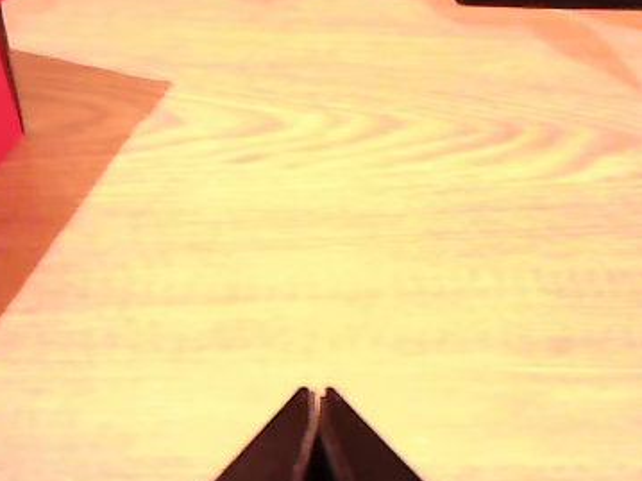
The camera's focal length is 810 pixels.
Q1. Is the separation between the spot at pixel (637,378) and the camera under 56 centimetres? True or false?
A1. True

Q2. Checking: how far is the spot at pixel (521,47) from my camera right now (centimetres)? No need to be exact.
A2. That's 37 centimetres.

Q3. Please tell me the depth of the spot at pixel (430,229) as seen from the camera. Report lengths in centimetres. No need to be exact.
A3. Somewhere near 28 centimetres.

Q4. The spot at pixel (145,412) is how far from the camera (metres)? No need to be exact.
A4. Around 0.22 metres.

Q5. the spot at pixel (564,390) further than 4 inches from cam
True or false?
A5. True

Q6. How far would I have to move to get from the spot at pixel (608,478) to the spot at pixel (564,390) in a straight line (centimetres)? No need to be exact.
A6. My estimate is 3 centimetres.

